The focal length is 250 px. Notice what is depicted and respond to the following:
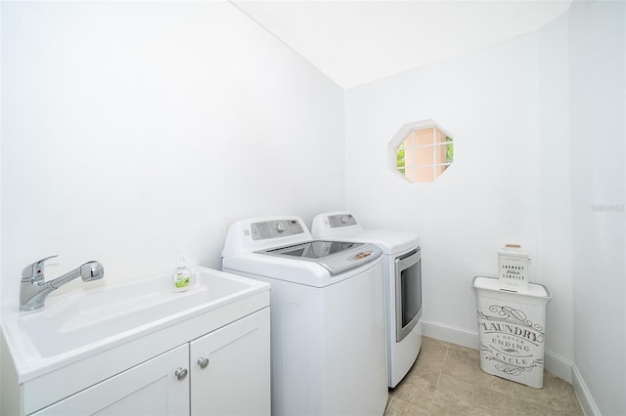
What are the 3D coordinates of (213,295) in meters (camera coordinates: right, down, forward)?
(-0.49, 0.44, 1.26)

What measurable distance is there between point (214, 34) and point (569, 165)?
8.40 ft

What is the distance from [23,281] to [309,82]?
2280mm

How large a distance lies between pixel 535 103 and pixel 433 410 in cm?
230

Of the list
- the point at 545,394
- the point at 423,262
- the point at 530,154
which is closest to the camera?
the point at 545,394

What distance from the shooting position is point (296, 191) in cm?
220

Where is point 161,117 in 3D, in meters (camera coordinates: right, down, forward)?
(-0.79, -0.48, 1.33)

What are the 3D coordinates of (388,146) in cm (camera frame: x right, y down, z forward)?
(79, -64, 263)

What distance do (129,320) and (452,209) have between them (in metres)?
2.42

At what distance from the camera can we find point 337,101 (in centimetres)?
279

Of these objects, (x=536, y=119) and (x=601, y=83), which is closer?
(x=601, y=83)

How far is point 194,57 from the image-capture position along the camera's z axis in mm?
1464

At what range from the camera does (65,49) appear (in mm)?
1021

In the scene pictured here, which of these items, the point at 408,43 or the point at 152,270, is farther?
the point at 408,43

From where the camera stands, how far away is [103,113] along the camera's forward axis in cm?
112

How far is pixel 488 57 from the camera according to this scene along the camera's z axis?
2121 mm

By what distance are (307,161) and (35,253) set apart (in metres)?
1.80

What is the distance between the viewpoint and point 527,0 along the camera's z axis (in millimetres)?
1655

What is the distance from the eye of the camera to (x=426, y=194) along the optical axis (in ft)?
7.90

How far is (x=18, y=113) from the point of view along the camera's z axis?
0.92 meters

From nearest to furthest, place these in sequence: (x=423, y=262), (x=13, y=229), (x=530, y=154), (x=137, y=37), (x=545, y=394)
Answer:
(x=13, y=229) → (x=137, y=37) → (x=545, y=394) → (x=530, y=154) → (x=423, y=262)

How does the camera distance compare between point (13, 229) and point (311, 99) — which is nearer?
point (13, 229)

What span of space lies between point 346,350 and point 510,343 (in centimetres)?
143
